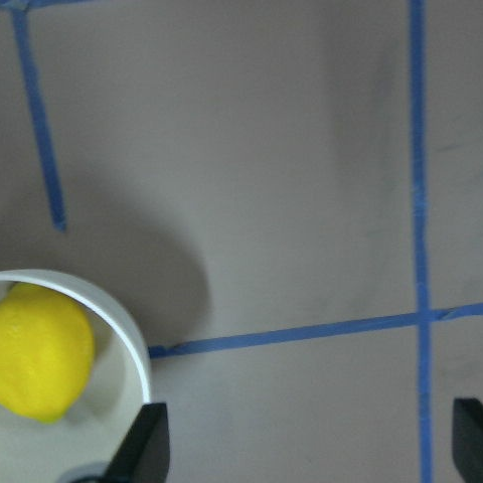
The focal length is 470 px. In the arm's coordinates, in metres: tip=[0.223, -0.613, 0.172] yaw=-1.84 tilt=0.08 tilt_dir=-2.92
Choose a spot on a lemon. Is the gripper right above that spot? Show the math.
Lemon: at (34, 342)
Spot straight below the gripper: (281, 279)
Error right in the image ≈ -0.149 m
Error up in the image ≈ -0.018 m
Image right, in the arm's axes = (cos(yaw), sin(yaw)) = (cos(-1.84), sin(-1.84)) = (-0.266, -0.964)
Image up, in the arm's axes = (-sin(yaw), cos(yaw)) = (0.964, -0.266)
Move = error right × image right + error up × image up = -0.149 × (-0.266, -0.964) + (-0.018) × (0.964, -0.266) = (0.022, 0.148) m
Target = tip + move = (0.223, -0.613) + (0.022, 0.148) = (0.245, -0.465) m
Distance to move = √(0.022² + 0.148²) = 0.150 m
Lined up (within 0.02 m)? 0.150 ≥ 0.02, so no
